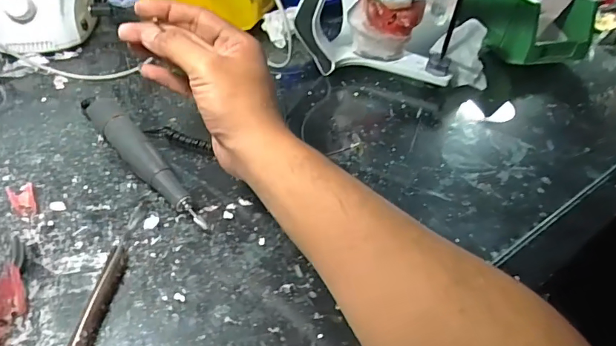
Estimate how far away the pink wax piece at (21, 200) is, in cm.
34.4
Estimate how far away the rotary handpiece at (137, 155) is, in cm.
37.4
